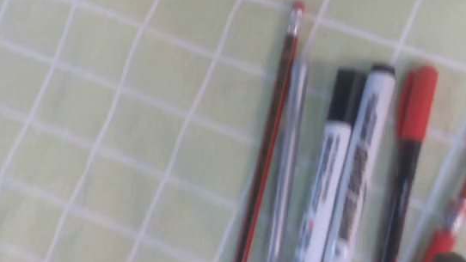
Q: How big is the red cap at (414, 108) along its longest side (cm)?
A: 3.9 centimeters
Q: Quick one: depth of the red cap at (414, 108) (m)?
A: 0.273 meters
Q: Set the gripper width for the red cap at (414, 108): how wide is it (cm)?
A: 1.7 centimeters
